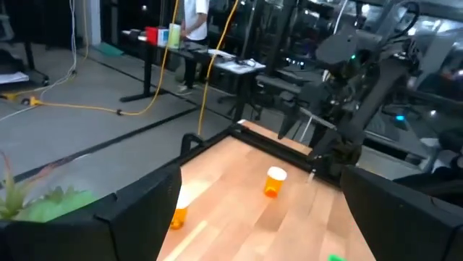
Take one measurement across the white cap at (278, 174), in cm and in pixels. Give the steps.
Actual size ≈ 4.8 cm
Edge pixels: (268, 169), (286, 178)
Size in pixels = √((286 - 268)² + (178 - 169)²) = 20 px
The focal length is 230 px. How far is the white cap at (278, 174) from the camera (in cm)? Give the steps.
Distance from the camera = focal length · actual size / size in pixels = 230 · 4.8 / 20 = 55.2 cm
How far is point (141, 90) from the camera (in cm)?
334.9
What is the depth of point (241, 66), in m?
2.268
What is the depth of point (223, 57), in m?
2.438
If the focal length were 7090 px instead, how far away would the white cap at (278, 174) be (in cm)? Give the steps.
Distance from the camera = focal length · actual size / size in pixels = 7090 · 4.8 / 20 = 1701.6 cm
